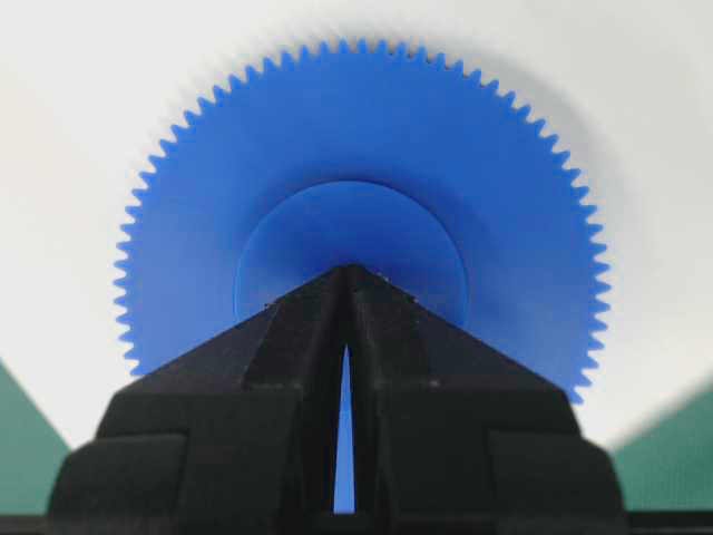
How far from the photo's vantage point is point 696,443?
193 mm

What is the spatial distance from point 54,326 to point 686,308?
17.3 centimetres

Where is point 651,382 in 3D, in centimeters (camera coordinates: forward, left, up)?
(18.9, -7.8, -2.7)

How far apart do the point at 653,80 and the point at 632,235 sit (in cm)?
3.7

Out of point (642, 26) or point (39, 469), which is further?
point (39, 469)

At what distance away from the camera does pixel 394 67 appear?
0.169 m

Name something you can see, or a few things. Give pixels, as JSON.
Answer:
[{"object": "toothed small gear", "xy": [357, 135]}]

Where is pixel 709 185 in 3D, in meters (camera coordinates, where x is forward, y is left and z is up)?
(0.172, -0.085, 0.022)

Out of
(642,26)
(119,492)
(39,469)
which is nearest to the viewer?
(119,492)

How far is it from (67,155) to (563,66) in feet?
0.432

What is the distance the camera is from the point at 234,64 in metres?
0.183

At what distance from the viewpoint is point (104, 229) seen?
201mm

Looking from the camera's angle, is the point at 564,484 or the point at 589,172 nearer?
the point at 564,484

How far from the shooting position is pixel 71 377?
0.701 feet

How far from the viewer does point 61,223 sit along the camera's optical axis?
0.203 metres

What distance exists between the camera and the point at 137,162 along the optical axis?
0.194 m

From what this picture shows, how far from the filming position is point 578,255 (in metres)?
0.174

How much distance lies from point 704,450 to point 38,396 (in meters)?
0.191
